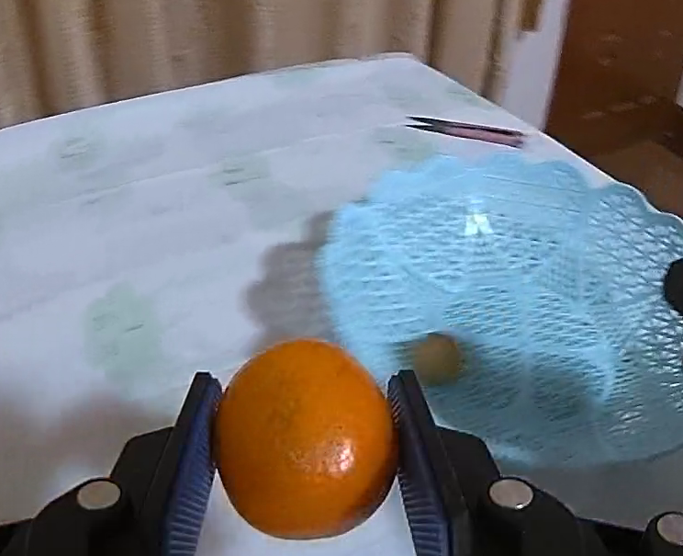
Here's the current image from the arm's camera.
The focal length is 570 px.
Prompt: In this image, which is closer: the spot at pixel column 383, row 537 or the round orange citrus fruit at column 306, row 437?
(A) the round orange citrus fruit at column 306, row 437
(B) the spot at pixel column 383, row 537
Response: (A) the round orange citrus fruit at column 306, row 437

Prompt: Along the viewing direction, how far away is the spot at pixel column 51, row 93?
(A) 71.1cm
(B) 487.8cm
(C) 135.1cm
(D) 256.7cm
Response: (A) 71.1cm

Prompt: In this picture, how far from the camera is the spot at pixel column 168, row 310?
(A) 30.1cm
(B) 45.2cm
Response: (A) 30.1cm

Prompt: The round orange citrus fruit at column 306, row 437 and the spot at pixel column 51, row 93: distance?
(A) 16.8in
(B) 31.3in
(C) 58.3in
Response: (B) 31.3in

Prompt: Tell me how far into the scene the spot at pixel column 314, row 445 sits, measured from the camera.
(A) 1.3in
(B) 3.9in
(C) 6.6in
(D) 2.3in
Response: (B) 3.9in

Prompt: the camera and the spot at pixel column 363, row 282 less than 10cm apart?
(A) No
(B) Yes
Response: (A) No

